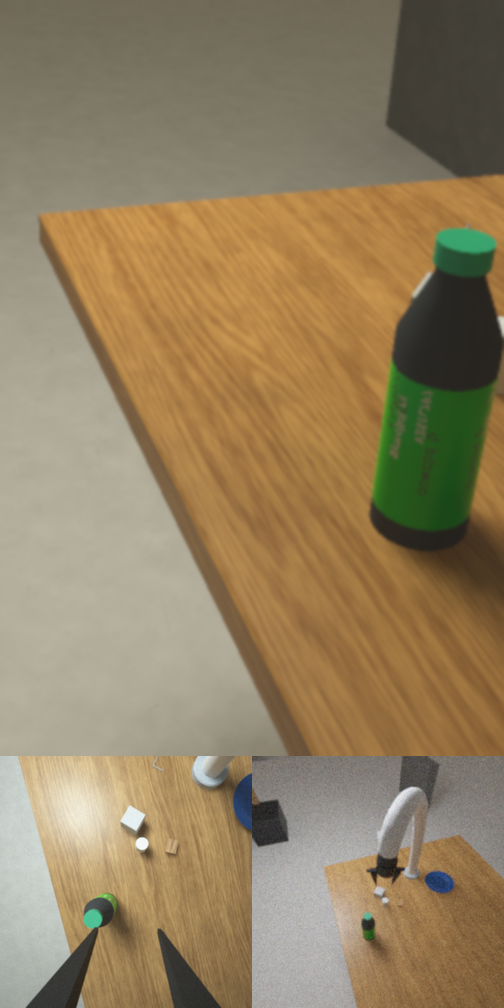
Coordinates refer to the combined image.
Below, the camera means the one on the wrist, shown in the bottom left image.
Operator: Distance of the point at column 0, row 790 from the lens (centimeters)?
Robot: 113.4
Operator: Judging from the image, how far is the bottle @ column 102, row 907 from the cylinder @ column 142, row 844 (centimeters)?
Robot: 18.3
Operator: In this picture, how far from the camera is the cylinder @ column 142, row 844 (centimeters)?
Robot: 42.0
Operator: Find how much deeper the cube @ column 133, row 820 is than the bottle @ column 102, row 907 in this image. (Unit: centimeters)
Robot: 9.5
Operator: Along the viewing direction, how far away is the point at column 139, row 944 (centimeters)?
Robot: 47.3
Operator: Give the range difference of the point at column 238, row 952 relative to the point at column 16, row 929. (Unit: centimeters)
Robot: -68.6
